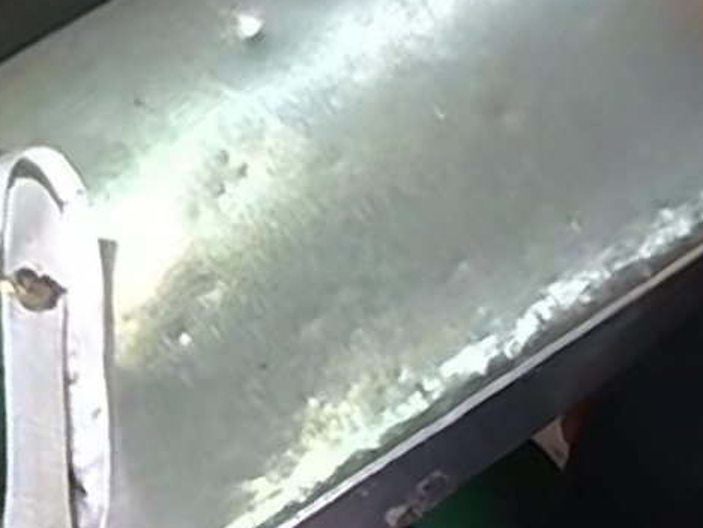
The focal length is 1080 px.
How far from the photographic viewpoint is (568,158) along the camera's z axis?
449 mm

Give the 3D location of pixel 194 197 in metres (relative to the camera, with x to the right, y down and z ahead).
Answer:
(-0.063, -0.025, 0.441)

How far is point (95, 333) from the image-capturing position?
0.41m

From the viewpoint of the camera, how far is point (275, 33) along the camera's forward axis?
459mm

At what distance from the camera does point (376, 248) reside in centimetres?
43.7

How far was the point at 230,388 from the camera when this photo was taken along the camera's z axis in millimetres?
419

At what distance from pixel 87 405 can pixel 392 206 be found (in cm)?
14.3

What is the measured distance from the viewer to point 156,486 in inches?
16.14

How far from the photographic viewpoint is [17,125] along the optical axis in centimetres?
44.7

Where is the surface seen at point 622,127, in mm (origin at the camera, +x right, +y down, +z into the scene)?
(110, -54, 449)

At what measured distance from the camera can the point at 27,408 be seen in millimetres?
363

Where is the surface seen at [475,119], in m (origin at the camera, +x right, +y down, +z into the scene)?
(0.051, -0.058, 0.453)

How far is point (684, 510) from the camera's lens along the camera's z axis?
0.60 metres

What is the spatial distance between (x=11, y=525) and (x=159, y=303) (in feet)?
0.38

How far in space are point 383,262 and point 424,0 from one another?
0.370 feet

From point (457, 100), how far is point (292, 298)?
4.22 inches

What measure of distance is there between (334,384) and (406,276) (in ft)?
0.17

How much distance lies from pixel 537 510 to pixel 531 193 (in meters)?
0.26
